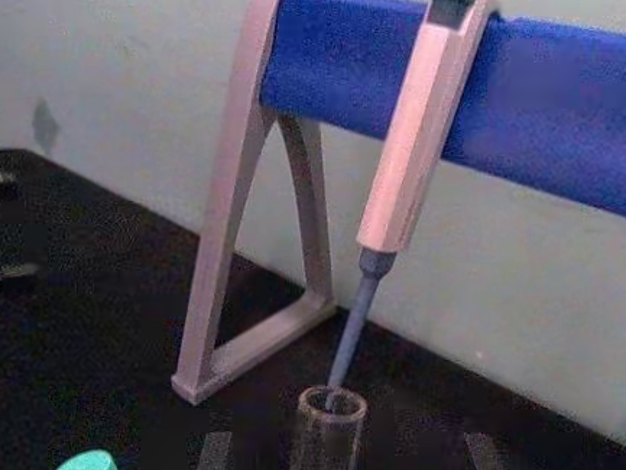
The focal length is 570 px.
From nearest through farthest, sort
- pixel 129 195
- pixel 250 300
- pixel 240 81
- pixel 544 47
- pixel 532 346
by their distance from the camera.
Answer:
pixel 544 47 → pixel 240 81 → pixel 532 346 → pixel 250 300 → pixel 129 195

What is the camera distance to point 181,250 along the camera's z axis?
582 mm

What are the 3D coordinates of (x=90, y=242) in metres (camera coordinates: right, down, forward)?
(-0.229, 0.008, 0.589)

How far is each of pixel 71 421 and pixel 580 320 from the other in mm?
353

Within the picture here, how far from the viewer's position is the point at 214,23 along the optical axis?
1.683ft

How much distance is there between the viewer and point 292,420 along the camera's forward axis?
1.269ft

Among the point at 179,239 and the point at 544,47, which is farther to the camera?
the point at 179,239

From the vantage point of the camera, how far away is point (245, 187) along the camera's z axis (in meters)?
0.36

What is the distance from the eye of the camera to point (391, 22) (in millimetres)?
285

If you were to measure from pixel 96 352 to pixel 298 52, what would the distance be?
0.28 metres

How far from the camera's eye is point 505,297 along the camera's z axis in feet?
1.37

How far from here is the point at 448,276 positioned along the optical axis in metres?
0.44

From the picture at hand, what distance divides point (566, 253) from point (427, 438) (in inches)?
6.16

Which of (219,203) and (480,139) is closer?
(480,139)

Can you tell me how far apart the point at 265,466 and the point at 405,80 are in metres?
0.25

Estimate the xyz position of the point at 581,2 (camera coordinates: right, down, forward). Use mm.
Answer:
(153, -132, 327)

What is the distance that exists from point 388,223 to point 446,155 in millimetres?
44

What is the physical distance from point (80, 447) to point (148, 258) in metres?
0.24

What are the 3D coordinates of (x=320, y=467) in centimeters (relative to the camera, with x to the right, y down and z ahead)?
(0.2, 6.1, 14.5)

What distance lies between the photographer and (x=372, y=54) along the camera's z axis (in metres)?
0.29

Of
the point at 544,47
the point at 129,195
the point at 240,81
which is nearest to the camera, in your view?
the point at 544,47

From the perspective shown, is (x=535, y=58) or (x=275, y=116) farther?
(x=275, y=116)

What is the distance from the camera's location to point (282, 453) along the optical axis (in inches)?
14.19
